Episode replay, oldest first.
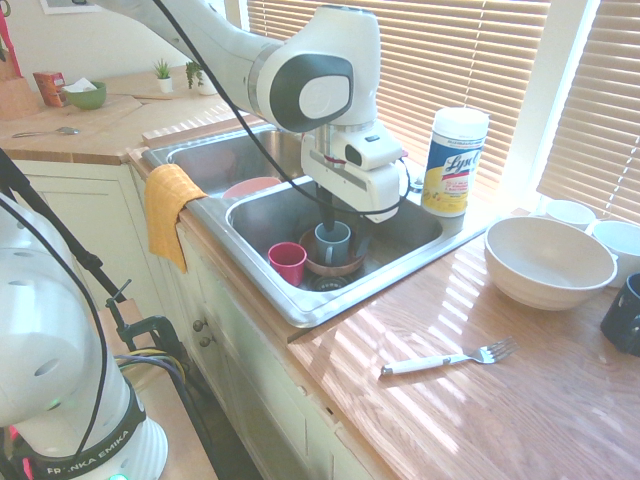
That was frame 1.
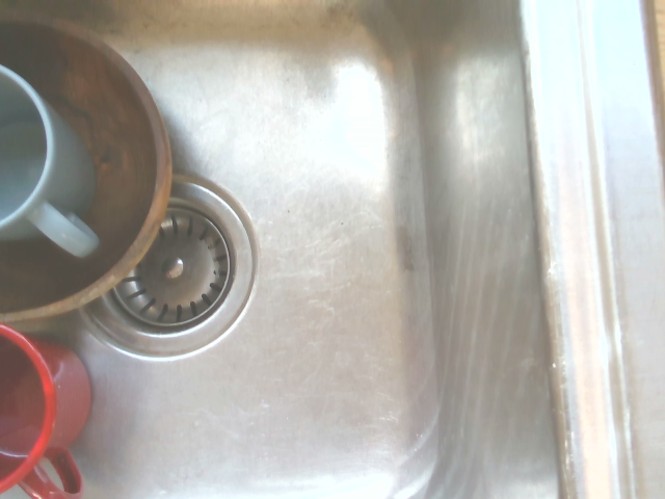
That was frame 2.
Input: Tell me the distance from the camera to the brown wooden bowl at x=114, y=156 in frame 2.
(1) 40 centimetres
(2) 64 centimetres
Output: 1
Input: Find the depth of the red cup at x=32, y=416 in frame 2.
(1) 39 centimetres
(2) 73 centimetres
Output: 1
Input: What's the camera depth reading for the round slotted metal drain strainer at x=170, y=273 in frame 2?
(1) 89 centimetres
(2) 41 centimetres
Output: 2
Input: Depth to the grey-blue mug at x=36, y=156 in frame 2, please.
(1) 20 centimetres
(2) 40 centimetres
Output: 2
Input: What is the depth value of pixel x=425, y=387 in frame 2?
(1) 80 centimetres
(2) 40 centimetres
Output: 2
